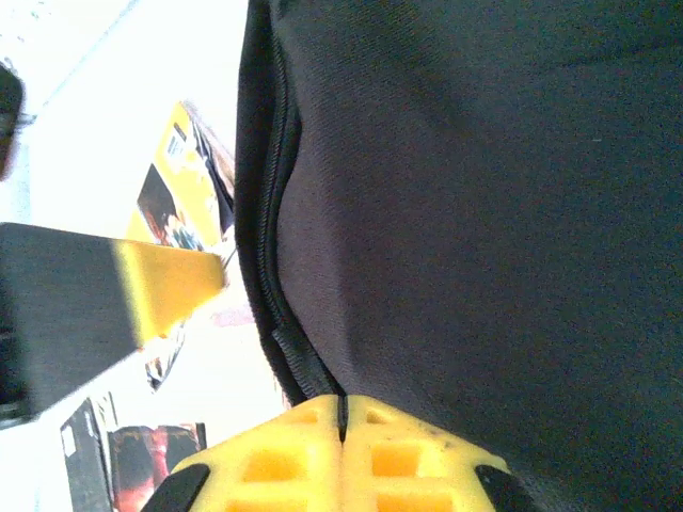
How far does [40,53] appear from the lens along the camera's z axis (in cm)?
55.9

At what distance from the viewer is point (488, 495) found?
2.19 inches

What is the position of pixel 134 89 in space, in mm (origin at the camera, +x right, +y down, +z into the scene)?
(-220, -183, 443)

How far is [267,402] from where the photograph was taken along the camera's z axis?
28.2 centimetres

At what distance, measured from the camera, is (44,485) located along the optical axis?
621 mm

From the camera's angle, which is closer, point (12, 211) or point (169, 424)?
point (169, 424)

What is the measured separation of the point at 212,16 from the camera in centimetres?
35.3

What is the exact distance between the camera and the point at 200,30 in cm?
36.5

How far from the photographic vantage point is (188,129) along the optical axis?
1.210 feet

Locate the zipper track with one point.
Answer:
[267, 235]

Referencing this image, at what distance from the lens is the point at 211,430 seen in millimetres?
338

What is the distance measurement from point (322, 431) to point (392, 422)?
0.013 metres

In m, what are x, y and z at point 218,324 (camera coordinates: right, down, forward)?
(-0.096, 0.050, 0.327)

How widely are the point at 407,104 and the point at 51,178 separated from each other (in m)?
0.632

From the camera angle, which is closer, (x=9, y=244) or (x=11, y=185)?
(x=9, y=244)

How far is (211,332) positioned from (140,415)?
0.494 feet

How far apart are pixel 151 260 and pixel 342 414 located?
8.9 cm

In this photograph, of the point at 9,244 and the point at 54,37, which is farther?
the point at 54,37
